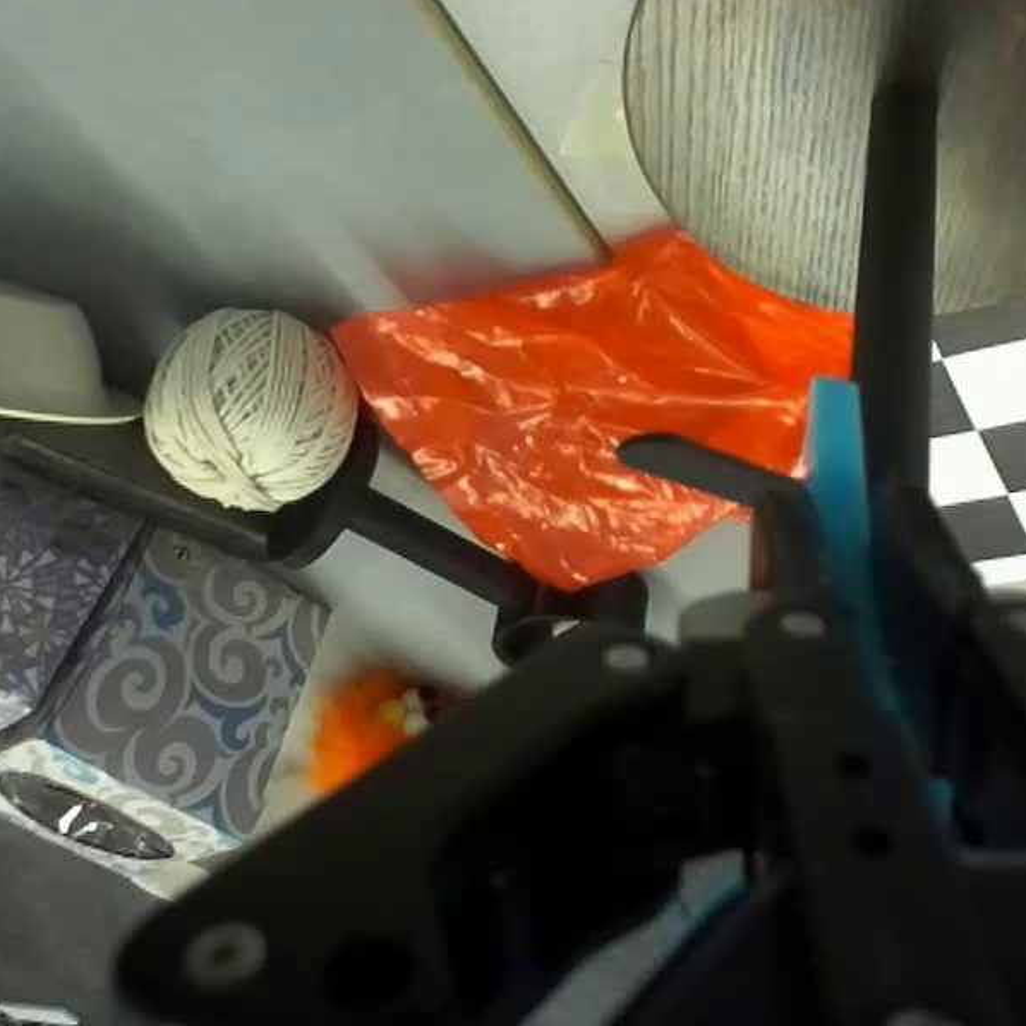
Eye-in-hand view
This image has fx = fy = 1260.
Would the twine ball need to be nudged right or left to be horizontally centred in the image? right
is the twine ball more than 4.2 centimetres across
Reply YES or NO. YES
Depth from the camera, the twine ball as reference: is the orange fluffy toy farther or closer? farther
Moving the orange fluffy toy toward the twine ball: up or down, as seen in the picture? up
